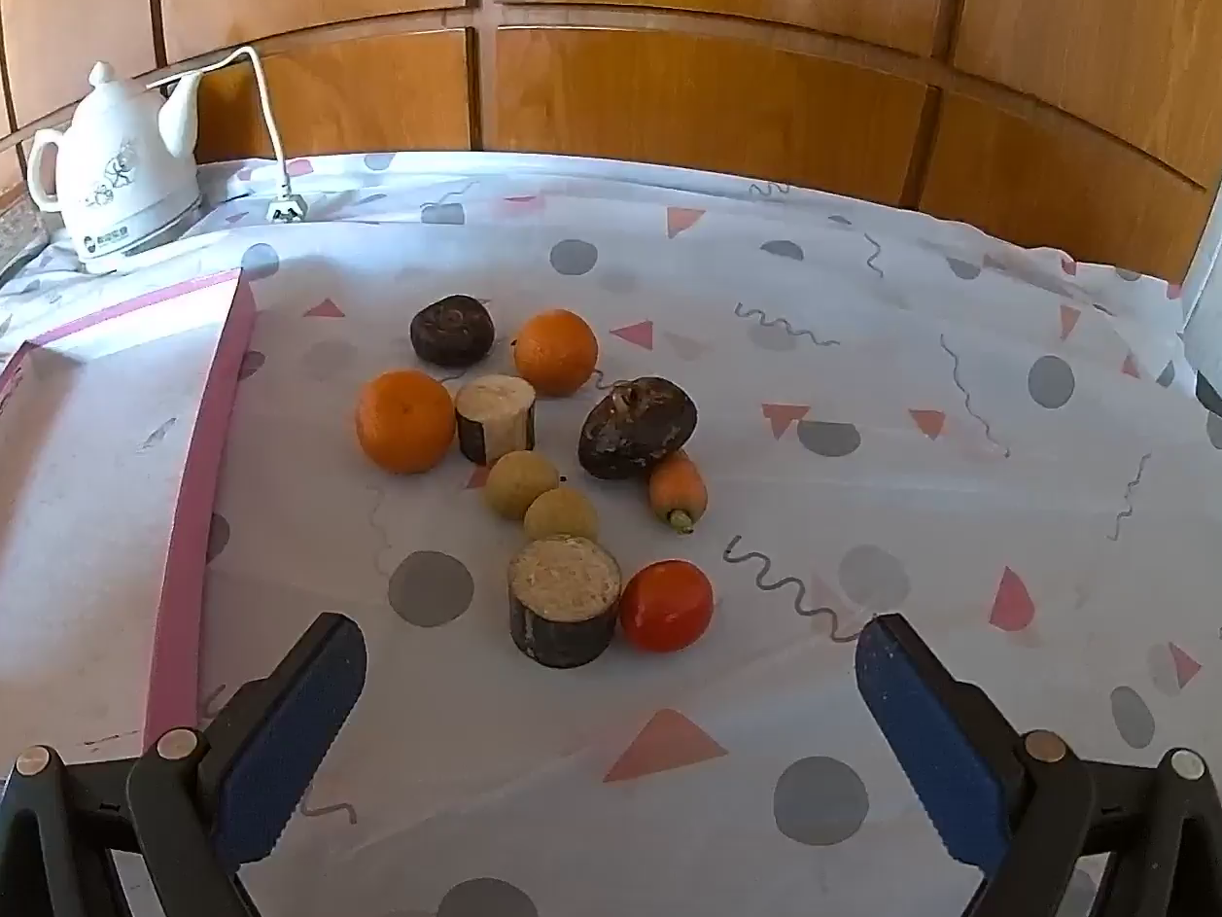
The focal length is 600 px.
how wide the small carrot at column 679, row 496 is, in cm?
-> 2.2 cm
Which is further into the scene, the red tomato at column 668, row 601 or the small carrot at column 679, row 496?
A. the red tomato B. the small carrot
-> B
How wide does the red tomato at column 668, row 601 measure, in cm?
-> 2.8 cm
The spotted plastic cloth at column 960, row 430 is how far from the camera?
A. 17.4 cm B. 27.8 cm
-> B
